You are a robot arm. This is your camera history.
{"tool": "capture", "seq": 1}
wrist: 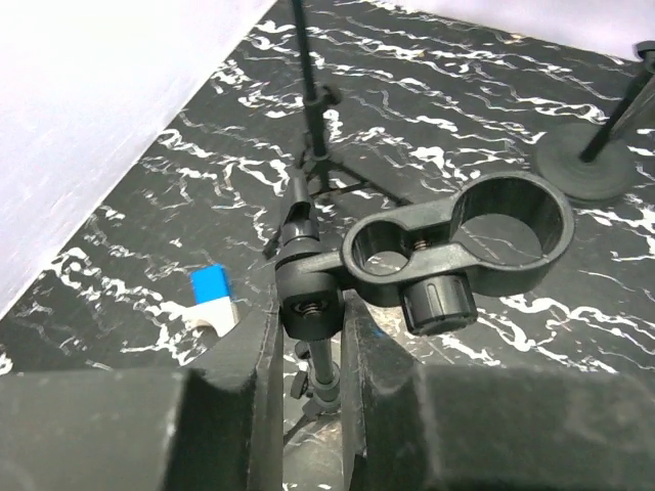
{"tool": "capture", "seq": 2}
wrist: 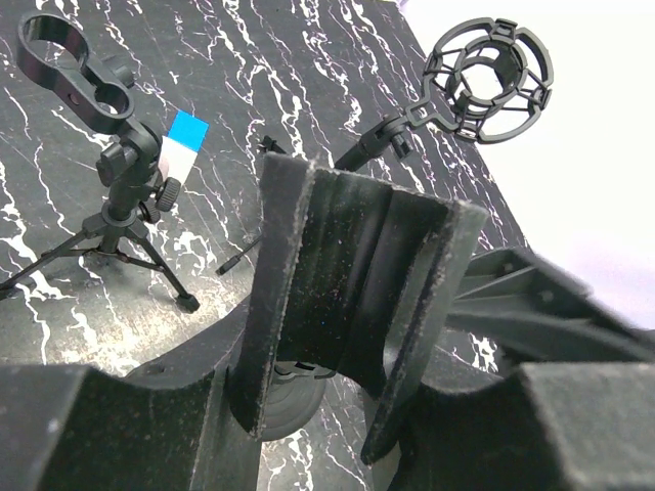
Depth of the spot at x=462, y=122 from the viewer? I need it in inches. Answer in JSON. {"result_in": 12}
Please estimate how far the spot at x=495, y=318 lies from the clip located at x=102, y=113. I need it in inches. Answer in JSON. {"result_in": 8}
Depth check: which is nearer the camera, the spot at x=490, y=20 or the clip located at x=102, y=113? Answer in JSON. {"result": "clip located at x=102, y=113"}
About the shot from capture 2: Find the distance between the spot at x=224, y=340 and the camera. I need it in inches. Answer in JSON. {"result_in": 4}
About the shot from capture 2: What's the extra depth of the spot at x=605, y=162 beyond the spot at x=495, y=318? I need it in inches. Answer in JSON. {"result_in": 18}
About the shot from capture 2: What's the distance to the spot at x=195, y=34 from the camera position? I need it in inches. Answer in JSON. {"result_in": 19}
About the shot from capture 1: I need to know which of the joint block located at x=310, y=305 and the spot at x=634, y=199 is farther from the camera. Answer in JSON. {"result": "spot at x=634, y=199"}
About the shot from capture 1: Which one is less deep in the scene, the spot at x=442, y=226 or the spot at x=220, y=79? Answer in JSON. {"result": "spot at x=442, y=226"}
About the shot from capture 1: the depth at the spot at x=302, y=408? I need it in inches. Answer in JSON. {"result_in": 15}
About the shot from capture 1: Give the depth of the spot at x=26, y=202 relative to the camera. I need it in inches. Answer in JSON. {"result_in": 17}
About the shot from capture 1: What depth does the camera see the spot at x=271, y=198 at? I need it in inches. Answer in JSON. {"result_in": 20}
